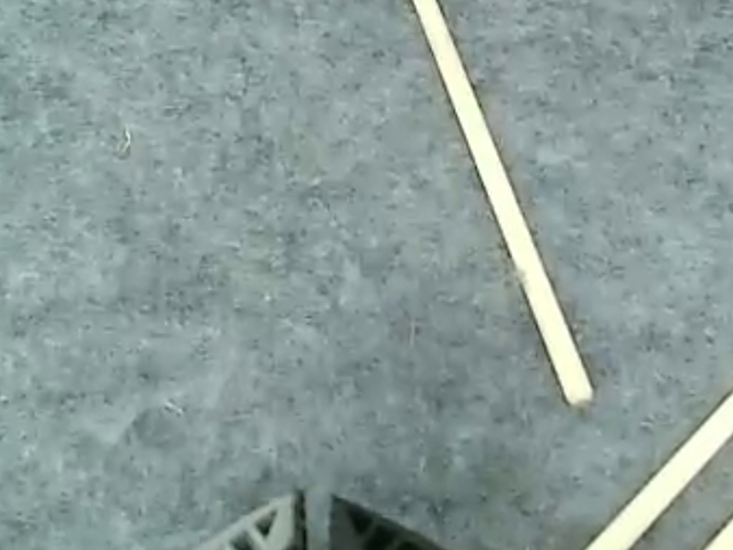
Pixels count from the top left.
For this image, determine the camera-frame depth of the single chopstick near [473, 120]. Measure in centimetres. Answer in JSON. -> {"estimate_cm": 19.8}
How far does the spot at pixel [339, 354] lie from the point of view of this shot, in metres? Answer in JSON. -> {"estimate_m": 0.174}
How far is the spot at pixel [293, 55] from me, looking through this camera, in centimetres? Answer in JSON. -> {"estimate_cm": 20.2}
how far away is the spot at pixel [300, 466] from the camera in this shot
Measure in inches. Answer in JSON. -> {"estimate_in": 6.4}
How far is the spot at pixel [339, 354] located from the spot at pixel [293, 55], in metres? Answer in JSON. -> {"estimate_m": 0.065}
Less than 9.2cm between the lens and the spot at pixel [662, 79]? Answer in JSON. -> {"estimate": false}
